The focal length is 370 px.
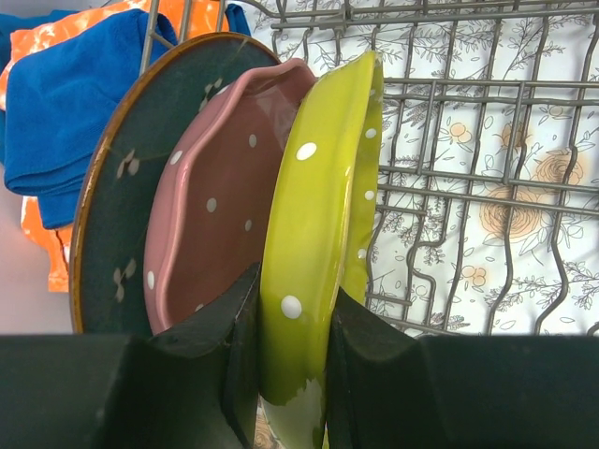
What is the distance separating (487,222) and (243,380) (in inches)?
9.34

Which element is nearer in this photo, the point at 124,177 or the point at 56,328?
the point at 124,177

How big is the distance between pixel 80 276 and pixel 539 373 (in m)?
0.126

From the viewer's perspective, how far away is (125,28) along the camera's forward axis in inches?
11.29

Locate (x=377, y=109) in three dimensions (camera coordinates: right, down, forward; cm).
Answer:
(5.0, -6.8, 21.2)

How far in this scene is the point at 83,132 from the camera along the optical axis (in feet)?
0.962

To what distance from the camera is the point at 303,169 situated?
106 millimetres

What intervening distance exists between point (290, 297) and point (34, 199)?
374 mm

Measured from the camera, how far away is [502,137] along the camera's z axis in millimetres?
263

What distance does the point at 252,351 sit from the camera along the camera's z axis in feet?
0.334

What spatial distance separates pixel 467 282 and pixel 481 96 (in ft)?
0.450

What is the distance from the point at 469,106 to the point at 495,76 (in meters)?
0.027

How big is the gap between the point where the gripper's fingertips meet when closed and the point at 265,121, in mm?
80

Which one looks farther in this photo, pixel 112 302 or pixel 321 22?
pixel 321 22

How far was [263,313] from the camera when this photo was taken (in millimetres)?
107

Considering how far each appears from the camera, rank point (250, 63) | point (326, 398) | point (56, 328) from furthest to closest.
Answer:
point (56, 328)
point (250, 63)
point (326, 398)

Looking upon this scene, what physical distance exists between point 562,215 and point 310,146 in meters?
0.230

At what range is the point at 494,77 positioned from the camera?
0.873ft

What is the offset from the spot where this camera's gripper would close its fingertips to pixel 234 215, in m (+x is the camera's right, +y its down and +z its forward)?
(-0.026, -0.024, 0.028)

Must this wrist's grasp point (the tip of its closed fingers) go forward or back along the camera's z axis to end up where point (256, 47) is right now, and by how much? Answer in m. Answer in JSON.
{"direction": "forward", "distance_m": 0.039}

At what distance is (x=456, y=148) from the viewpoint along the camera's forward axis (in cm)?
27.4

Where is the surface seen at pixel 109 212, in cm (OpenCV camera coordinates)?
(-6.3, -0.5, 12.6)

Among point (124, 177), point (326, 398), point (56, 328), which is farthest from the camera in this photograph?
point (56, 328)

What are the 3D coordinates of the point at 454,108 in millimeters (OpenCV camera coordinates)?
(123, -90, 275)

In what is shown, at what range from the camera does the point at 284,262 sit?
0.103 metres

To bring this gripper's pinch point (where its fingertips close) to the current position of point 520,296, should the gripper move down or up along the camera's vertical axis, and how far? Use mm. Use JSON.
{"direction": "down", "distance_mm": 30}
